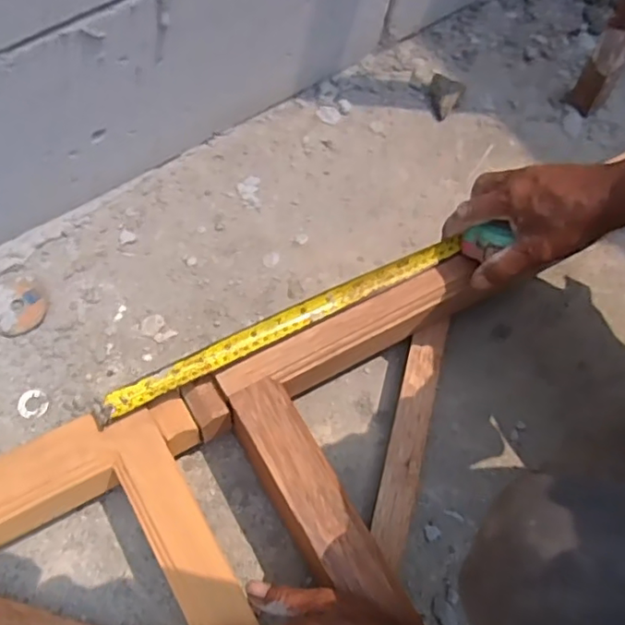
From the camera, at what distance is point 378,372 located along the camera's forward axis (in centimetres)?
62.6

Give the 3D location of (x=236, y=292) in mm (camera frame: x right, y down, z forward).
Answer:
(-89, -20, 649)

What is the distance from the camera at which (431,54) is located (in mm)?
847

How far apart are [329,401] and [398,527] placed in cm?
15.1

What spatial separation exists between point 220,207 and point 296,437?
0.335 meters

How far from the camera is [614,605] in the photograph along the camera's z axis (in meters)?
0.239

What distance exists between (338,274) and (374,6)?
1.111ft

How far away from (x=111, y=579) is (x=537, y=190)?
1.645 ft

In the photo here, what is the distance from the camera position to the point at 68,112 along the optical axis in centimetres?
56.8

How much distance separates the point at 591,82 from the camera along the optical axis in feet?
2.602

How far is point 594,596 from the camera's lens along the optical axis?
243 millimetres

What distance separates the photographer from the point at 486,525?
29.2 centimetres

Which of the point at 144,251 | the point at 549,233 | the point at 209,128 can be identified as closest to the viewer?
the point at 549,233

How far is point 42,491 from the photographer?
42.9 cm

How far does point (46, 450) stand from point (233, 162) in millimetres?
427

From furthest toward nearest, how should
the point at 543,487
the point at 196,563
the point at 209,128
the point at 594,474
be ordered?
the point at 209,128 → the point at 594,474 → the point at 196,563 → the point at 543,487

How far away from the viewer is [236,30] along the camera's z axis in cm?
64.9

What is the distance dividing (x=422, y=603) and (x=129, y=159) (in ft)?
1.878

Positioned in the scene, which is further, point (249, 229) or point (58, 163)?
point (249, 229)

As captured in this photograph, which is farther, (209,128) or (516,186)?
(209,128)

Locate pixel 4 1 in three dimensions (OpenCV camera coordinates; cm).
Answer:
(-23.8, -23.4, 45.4)

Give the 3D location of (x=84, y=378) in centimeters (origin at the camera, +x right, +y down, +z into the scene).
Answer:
(-24.3, 7.0, 57.6)
